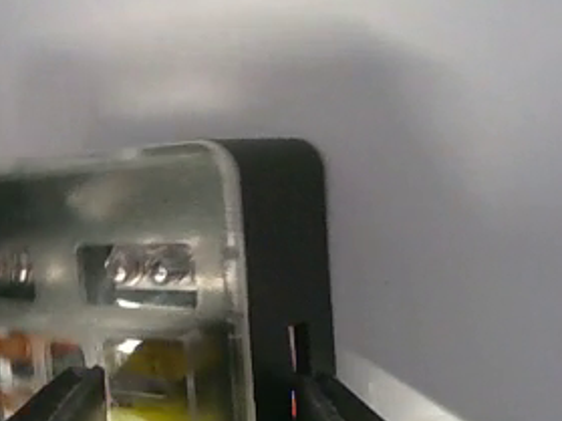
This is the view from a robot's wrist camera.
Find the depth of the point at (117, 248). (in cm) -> 14.3 centimetres
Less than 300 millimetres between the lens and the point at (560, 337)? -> yes
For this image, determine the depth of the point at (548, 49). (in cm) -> 13.9 centimetres
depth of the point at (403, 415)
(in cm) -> 15.8 centimetres
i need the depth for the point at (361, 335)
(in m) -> 0.161 metres
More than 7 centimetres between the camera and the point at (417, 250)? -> yes
